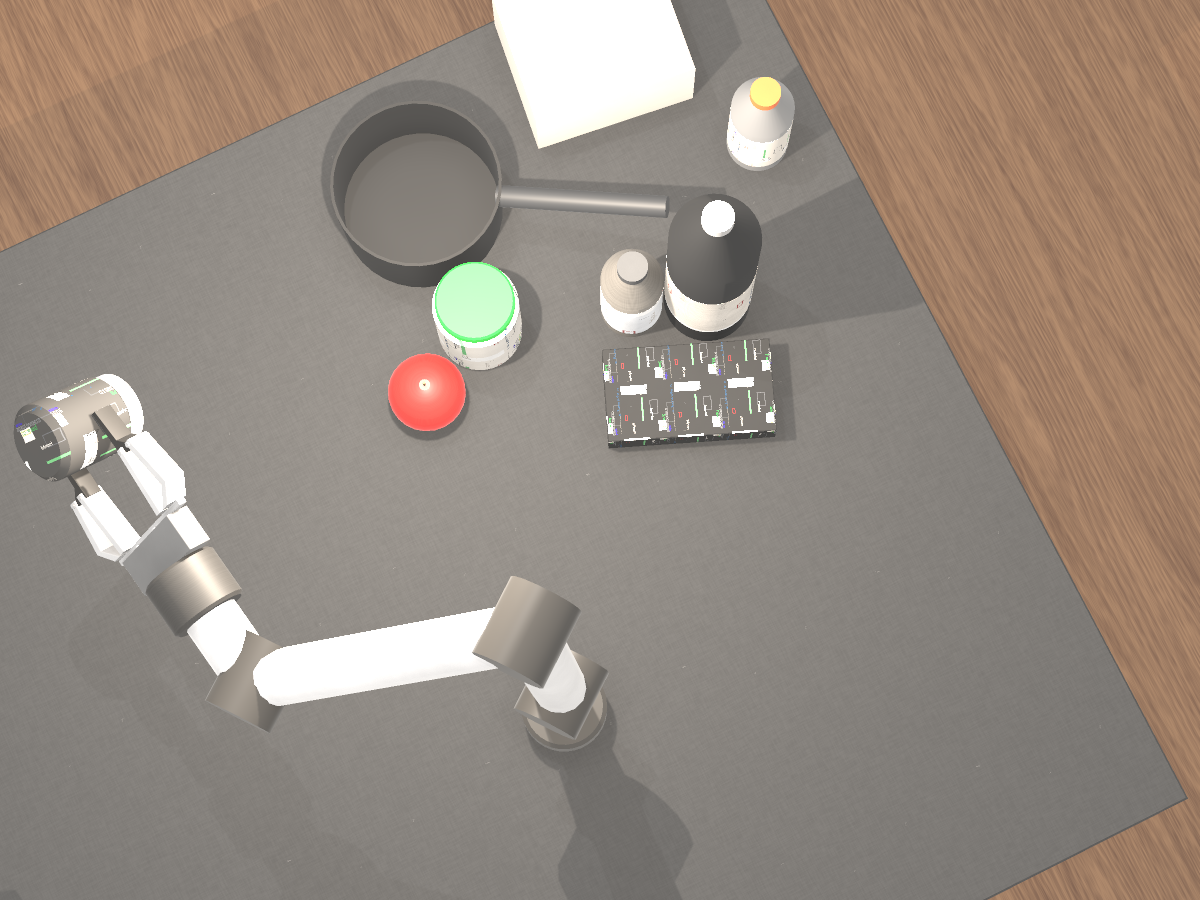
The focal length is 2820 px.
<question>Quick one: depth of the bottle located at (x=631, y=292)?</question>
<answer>8.9 feet</answer>
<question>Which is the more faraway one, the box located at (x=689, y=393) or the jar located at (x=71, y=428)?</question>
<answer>the box</answer>
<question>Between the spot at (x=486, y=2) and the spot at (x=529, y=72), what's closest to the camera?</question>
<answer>the spot at (x=529, y=72)</answer>
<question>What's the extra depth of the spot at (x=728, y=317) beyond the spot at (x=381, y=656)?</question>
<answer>1.4 feet</answer>
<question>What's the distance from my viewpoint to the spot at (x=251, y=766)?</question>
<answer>9.1 feet</answer>
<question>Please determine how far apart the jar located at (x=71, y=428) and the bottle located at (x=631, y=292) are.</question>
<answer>1.9 feet</answer>
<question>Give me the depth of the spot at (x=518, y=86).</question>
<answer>9.4 feet</answer>
